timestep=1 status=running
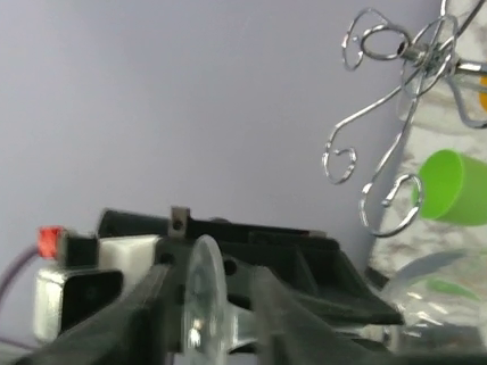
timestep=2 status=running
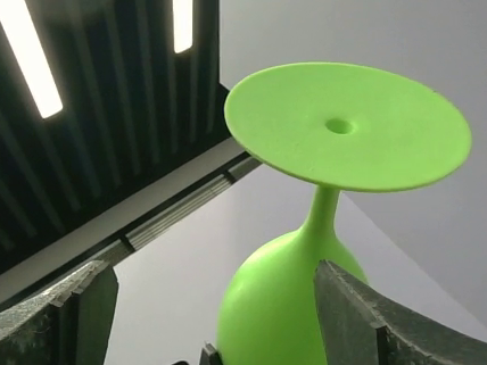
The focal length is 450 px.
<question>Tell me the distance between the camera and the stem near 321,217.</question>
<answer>The stem near 321,217 sits about 16.9 centimetres away.</answer>
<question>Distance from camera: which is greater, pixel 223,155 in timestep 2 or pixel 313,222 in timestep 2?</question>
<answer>Pixel 223,155 in timestep 2.</answer>
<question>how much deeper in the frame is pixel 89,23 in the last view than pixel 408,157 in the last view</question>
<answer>183.3 centimetres farther.</answer>
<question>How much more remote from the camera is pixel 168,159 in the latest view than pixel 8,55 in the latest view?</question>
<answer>Looks like 134.9 centimetres.</answer>
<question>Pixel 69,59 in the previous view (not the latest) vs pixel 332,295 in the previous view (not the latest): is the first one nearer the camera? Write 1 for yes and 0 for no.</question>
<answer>0</answer>
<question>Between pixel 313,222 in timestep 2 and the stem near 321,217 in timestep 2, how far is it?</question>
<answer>Around 0.5 centimetres, point to point.</answer>
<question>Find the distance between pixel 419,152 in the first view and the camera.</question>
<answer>The depth is 84.0 centimetres.</answer>
